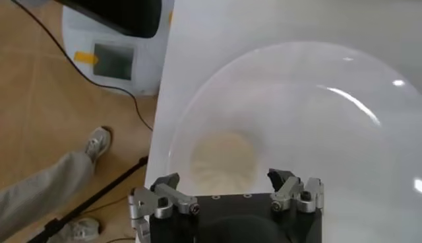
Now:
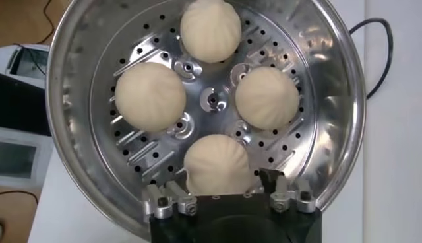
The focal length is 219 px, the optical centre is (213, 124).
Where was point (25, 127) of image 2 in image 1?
[124, 23]
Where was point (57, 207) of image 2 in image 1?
[196, 11]
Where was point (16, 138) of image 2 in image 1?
[117, 39]
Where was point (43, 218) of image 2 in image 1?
[182, 23]
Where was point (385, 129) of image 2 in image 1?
out of view
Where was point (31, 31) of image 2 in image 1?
out of view
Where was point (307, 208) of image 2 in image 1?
on the gripper
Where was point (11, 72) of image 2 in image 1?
out of view
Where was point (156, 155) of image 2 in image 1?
out of view
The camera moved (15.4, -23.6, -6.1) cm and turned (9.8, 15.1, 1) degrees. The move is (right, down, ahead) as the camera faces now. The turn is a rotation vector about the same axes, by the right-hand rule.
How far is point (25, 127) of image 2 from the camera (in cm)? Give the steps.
In image 1: (124, 23)
Lens distortion: small
Without the rotation = (124, 23) rotated by (-9.8, -15.1, -1) degrees = (54, 56)
Disparity in y = 56 - 127 = -71 px
Pixels from centre = 56 - 124 = -68 px
Depth = (focal length * move down - pixels from centre * move ahead) / disparity = (219 * (-23.6) - (-68) * (-6.1)) / (-71) = (-5168.4 - 414.8) / (-71) = -5583.2 / (-71) = 78.6 cm
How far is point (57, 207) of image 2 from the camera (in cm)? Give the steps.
In image 1: (196, 11)
Lens distortion: small
Without the rotation = (196, 11) rotated by (-9.8, -15.1, -1) degrees = (137, 51)
Disparity in y = 51 - 207 = -156 px
Pixels from centre = 51 - 124 = -73 px
Depth = (focal length * move down - pixels from centre * move ahead) / disparity = (219 * (-23.6) - (-73) * (-6.1)) / (-156) = (-5168.4 - 445.3) / (-156) = -5613.7 / (-156) = 36.0 cm
